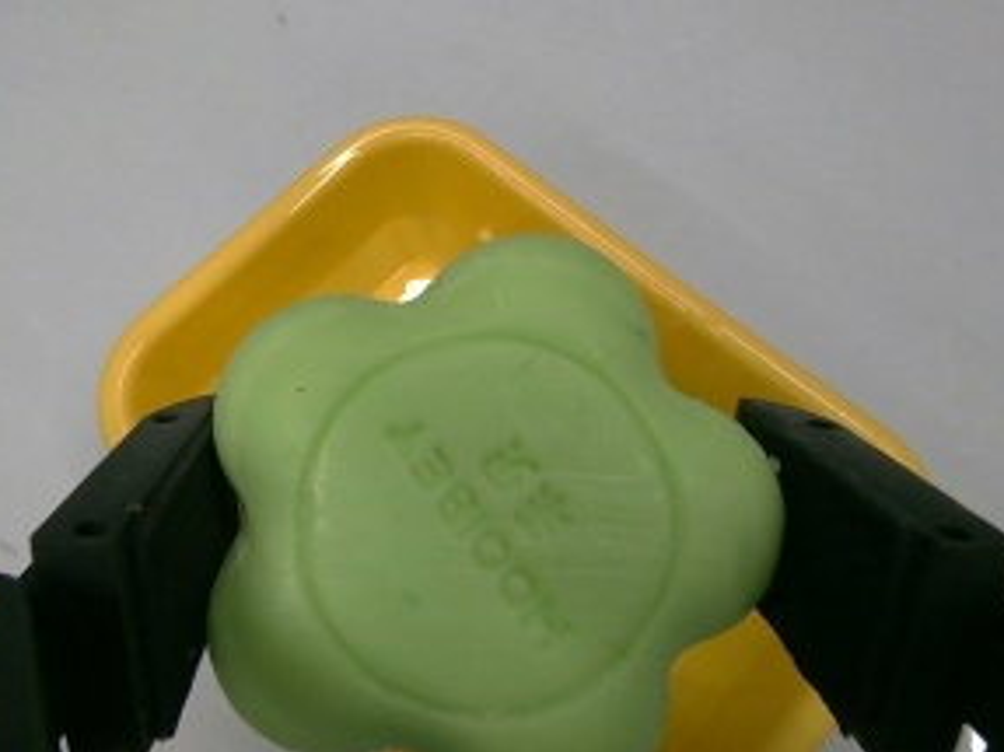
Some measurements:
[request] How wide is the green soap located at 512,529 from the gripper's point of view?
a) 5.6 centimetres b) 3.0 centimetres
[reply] a)
